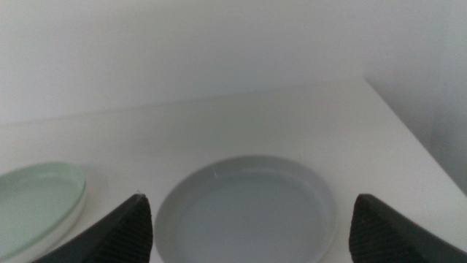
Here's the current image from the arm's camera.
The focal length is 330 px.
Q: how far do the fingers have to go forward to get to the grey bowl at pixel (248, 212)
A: The along-axis distance from the fingertips to the grey bowl at pixel (248, 212) works out to 20.1 cm.
